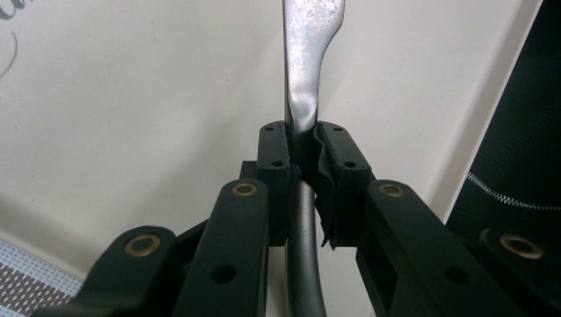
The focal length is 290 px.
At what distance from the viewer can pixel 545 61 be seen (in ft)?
0.729

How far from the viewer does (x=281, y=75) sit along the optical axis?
0.143 m

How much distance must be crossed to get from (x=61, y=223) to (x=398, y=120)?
168mm

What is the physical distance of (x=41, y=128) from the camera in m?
0.107

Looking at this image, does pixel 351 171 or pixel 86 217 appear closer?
pixel 351 171

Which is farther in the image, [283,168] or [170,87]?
[170,87]

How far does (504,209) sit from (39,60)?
10.54 inches

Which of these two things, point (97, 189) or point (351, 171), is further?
point (97, 189)

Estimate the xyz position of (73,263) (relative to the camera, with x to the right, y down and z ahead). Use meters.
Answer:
(-0.076, 0.038, 0.104)

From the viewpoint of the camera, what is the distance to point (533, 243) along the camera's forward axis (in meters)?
0.059

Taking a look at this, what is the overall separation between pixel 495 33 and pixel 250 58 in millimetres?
185

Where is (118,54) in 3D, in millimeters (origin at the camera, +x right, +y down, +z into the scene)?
(-67, -43, 118)

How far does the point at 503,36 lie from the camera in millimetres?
203

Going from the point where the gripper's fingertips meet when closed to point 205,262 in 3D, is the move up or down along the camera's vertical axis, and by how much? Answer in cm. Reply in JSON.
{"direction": "down", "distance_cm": 1.7}

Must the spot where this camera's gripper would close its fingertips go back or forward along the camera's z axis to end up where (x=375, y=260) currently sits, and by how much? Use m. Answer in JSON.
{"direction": "back", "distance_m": 0.037}

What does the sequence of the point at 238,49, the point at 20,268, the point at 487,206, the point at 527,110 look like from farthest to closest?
the point at 527,110 > the point at 487,206 > the point at 238,49 > the point at 20,268

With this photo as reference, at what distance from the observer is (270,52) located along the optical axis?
5.59 inches

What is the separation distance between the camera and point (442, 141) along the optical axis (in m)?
0.177

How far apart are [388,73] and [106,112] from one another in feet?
0.479

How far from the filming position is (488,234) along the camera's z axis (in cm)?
6.2

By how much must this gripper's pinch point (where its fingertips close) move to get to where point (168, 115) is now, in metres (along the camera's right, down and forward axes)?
(-0.058, -0.020, 0.011)

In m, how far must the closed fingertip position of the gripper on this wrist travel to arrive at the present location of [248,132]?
0.037

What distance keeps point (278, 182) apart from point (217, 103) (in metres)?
0.065

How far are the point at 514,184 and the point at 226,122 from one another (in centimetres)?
20.1

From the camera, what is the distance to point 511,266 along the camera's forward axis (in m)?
0.054

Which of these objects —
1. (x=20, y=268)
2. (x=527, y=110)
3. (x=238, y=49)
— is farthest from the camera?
(x=527, y=110)

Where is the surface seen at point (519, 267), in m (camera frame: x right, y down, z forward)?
(0.045, 0.020, 0.053)
